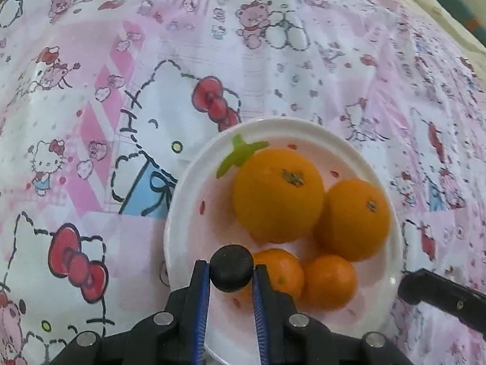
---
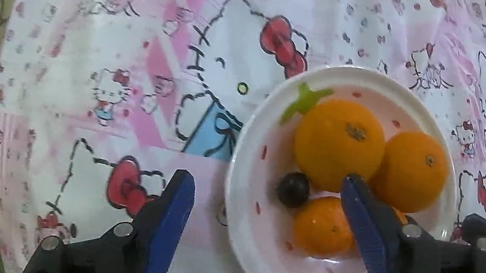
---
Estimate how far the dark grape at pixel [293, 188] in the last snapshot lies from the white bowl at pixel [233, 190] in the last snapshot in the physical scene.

approximately 4.1 cm

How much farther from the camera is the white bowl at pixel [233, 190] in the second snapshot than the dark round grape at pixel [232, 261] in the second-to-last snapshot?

3.8 cm

